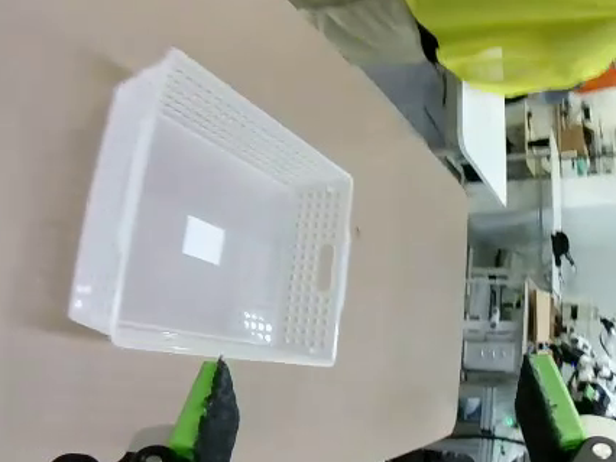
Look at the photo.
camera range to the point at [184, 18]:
18.3 in
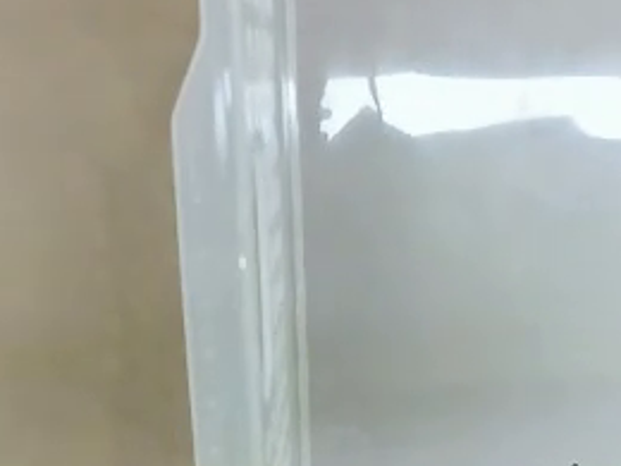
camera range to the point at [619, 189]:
9.3 in
